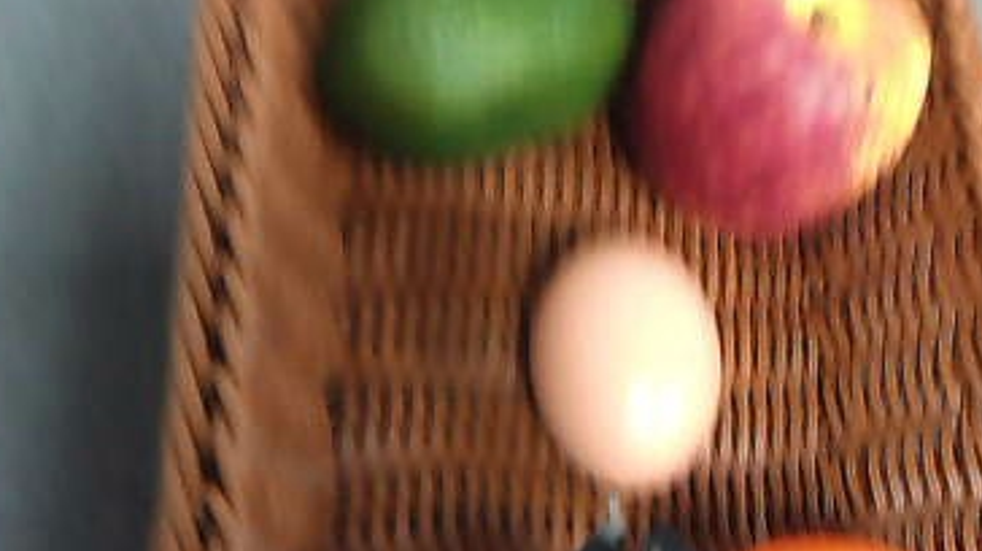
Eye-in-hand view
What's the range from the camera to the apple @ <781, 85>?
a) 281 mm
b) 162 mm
a

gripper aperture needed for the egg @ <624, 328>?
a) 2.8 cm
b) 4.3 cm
b

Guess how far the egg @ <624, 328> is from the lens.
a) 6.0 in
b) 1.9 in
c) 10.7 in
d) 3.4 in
c

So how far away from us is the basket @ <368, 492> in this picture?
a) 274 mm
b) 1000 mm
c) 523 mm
a

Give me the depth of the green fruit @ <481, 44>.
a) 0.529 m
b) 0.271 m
b

